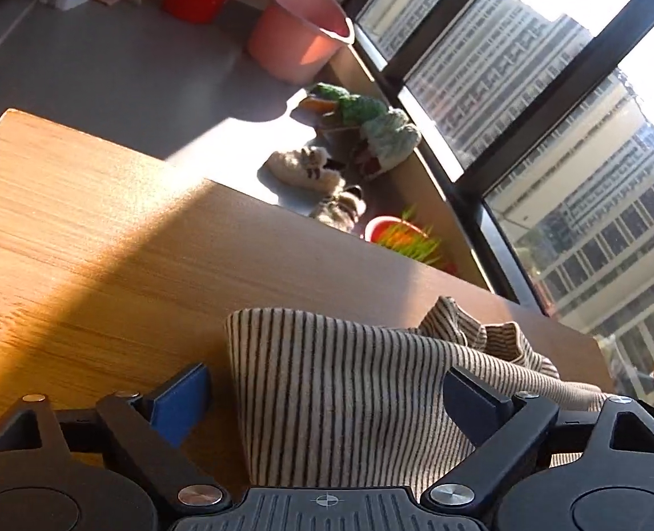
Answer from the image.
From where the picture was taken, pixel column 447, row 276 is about 12.3 inches away.
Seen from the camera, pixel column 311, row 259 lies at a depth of 9.4 inches.
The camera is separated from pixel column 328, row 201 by 45.9 inches.
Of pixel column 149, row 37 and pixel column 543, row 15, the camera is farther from pixel column 149, row 37.
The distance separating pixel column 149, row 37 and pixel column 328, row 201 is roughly 38.2 inches.
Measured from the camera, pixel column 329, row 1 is 68.4 inches away.
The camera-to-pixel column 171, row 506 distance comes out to 2.3 inches.
